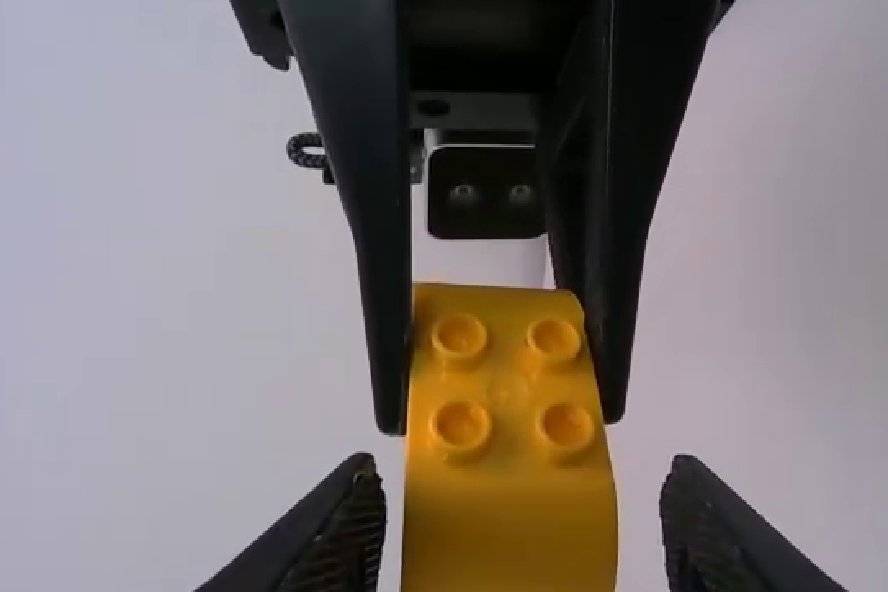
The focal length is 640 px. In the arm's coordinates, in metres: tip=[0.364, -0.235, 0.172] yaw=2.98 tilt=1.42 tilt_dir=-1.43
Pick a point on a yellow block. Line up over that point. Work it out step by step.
Yellow block: at (511, 553)
Spot straight below the gripper: (519, 489)
Error right in the image ≈ -0.003 m
Error up in the image ≈ -0.008 m
Image right, in the arm's axes = (cos(yaw), sin(yaw)) = (cos(2.98), sin(2.98)) = (-0.987, 0.161)
Image up, in the arm's axes = (-sin(yaw), cos(yaw)) = (-0.161, -0.987)
Move = error right × image right + error up × image up = -0.003 × (-0.987, 0.161) + (-0.008) × (-0.161, -0.987) = (0.004, 0.007) m
Goal = tip + move = (0.364, -0.235) + (0.004, 0.007) = (0.368, -0.228) m
Length of the move = √(0.004² + 0.007²) = 0.008 m
Lined up before the move (within 0.02 m)? 0.008 < 0.02, so yes
